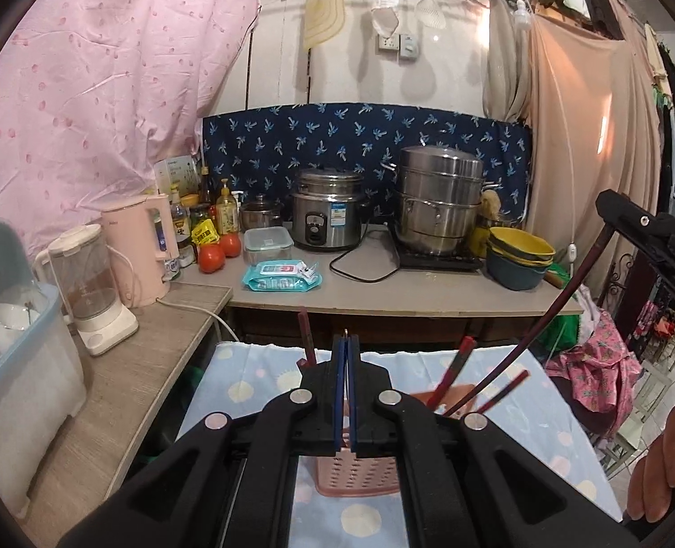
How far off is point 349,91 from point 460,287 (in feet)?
3.00

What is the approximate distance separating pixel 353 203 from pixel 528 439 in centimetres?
79.3

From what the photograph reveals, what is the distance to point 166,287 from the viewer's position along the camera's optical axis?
59.5cm

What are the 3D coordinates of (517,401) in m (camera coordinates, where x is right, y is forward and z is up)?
(0.333, 0.390, -0.240)

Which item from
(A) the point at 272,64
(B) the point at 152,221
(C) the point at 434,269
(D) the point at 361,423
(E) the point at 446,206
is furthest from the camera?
(A) the point at 272,64

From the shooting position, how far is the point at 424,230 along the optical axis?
0.78 m

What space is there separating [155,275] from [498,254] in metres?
0.93

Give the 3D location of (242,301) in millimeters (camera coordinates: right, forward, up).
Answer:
(-229, 637, -66)

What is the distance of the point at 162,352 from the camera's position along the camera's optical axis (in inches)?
16.37

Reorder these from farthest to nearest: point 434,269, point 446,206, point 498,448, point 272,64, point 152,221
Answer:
point 272,64, point 434,269, point 446,206, point 152,221, point 498,448

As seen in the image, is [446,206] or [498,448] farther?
[446,206]

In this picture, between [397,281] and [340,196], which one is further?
[340,196]

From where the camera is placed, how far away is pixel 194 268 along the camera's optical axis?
775mm

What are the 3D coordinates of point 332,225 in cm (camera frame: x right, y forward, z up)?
(-1.6, 85.8, 15.3)

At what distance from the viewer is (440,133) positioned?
0.95 meters

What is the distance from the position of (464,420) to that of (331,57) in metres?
1.30

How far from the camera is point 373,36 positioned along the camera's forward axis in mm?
859

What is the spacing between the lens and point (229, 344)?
510mm

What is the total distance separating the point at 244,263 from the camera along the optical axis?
2.681 ft

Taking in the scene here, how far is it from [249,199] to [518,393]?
3.785 feet

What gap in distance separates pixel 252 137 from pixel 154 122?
428 millimetres

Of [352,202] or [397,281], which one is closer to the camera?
[397,281]

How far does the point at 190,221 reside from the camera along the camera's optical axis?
868 millimetres
